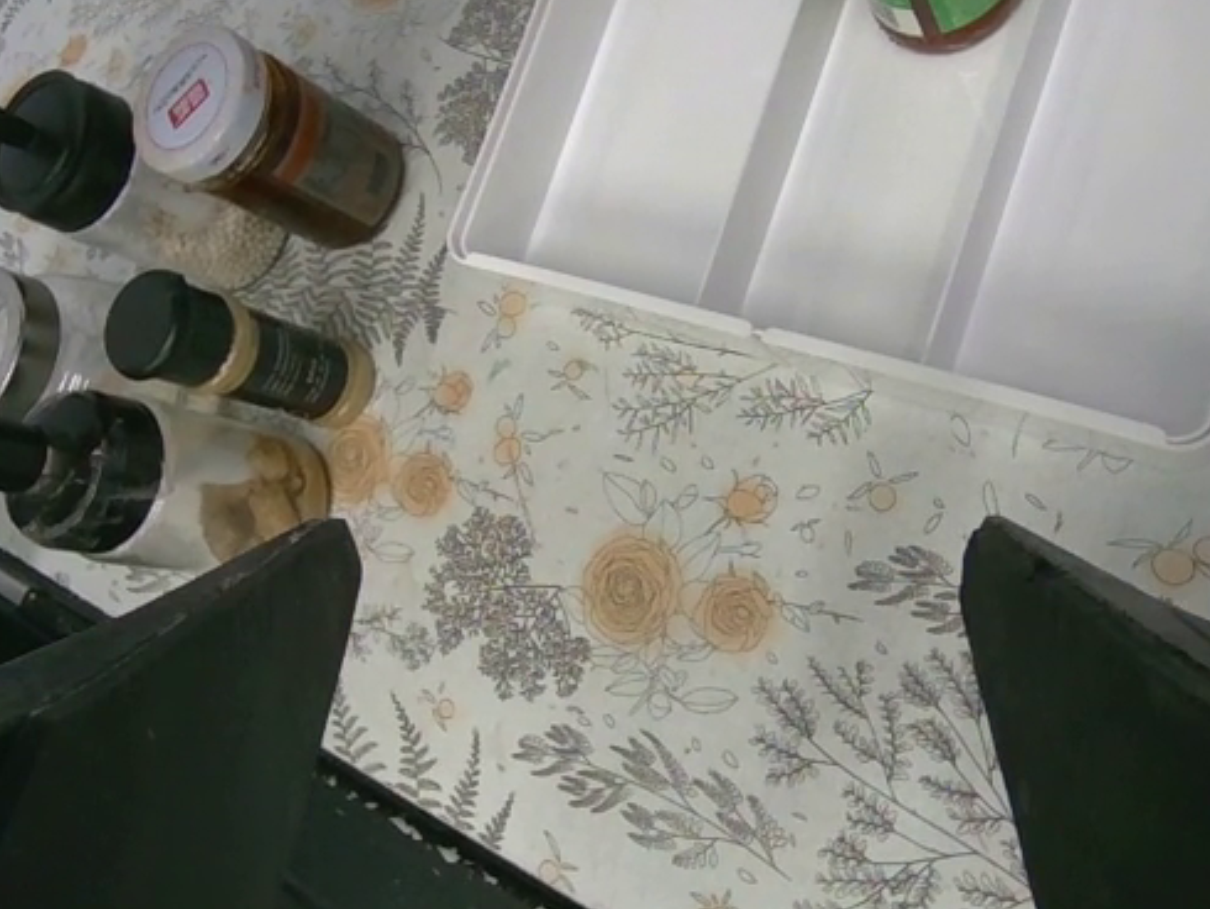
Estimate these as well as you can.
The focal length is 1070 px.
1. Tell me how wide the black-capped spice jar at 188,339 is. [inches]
Side to side, the width of the black-capped spice jar at 188,339 is about 1.3 inches.
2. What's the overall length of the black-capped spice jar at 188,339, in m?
Tip to tip, the black-capped spice jar at 188,339 measures about 0.108 meters.
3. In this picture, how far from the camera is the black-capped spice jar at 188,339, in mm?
From where the picture was taken, the black-capped spice jar at 188,339 is about 376 millimeters away.
